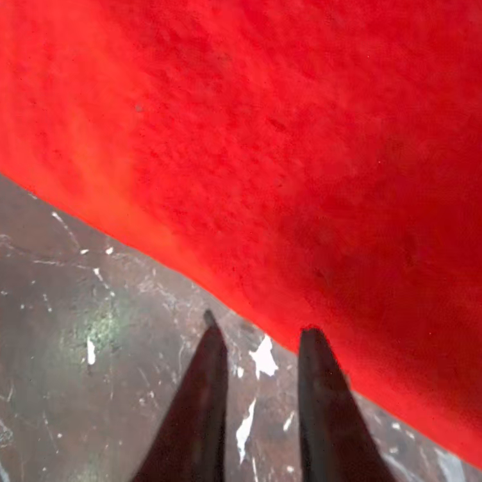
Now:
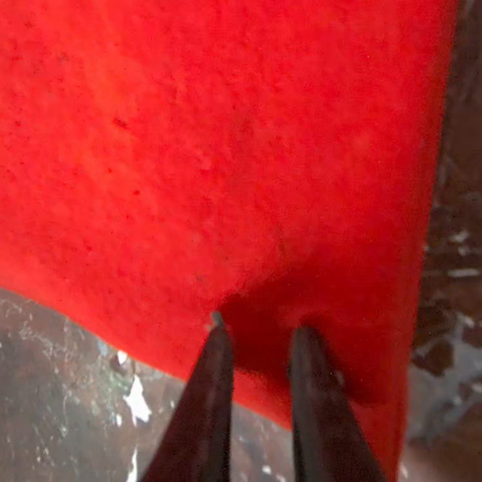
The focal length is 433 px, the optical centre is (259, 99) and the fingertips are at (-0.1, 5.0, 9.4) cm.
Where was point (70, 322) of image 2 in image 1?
[195, 284]
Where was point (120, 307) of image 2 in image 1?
[241, 283]
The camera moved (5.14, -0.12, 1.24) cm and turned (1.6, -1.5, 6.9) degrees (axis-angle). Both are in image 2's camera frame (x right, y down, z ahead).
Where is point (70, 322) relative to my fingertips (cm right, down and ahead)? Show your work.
Match in image 1: (195, 284)
Lens distortion: small
With the camera's turn undone = (195, 284) rotated by (-1.6, 1.5, -6.9) degrees = (229, 304)
Shift in x = 229 - 70 = 159 px
Pixels from centre = 229 - 259 = -30 px
Depth = (focal length * move right - pixels from centre * move ahead) / shift = (433 * 5.14 - (-30) * 1.24) / 159 = (2225.62 - (-37.2)) / 159 = 2262.82 / 159 = 14.2 cm
Right of the camera: about -6.2 cm
Down from the camera: about 6.9 cm
From the fingertips = (right, down, depth) - fingertips = (-6.2, 6.9, 14.2) - (-0.1, 5.0, 9.4) = (-6.1, 1.9, 4.8) cm
Between the fingers? no
